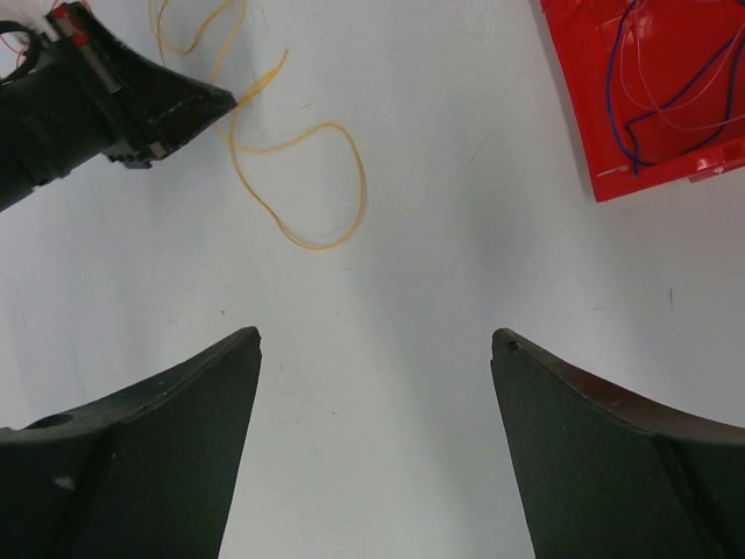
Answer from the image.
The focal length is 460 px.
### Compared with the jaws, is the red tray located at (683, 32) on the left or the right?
right

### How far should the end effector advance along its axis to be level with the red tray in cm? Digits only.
19.9

